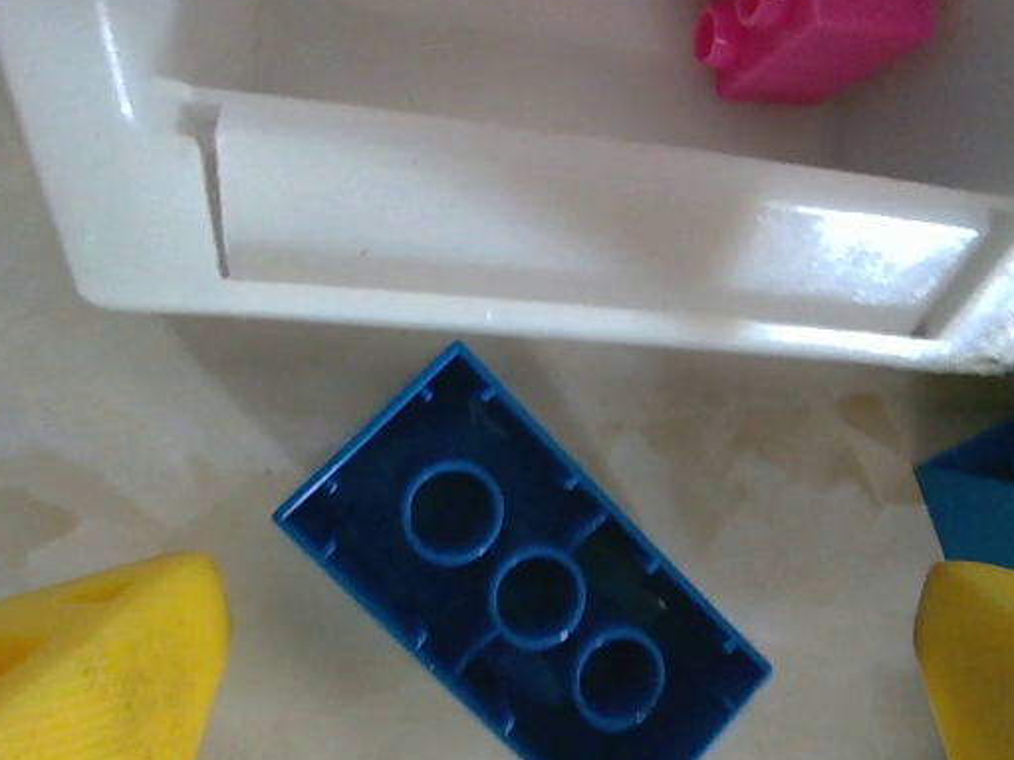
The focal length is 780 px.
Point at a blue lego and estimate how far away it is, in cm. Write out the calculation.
Position in the image: (457, 524)
Edges: (443, 680), (615, 508)
Size in pixels = sqrt((615 - 443)^2 + (680 - 508)^2) = 243 px
True size: about 3.1 cm
Depth = focal length * true size / size in pixels = 780 * 3.1 / 243 = 10.0 cm
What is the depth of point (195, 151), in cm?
7.4
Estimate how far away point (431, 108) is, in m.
0.123
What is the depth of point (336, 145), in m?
0.077
